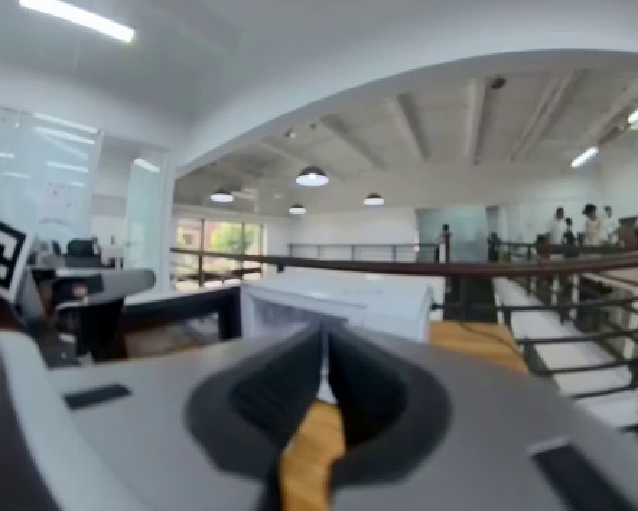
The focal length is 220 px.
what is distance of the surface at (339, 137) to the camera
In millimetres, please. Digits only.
3906
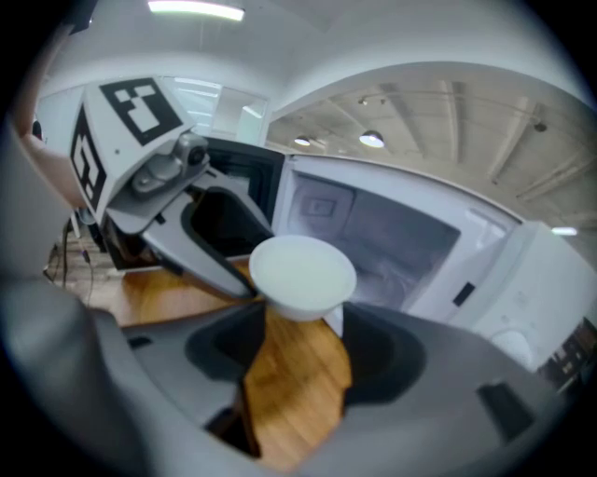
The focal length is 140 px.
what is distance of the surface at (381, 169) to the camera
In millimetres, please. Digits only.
131
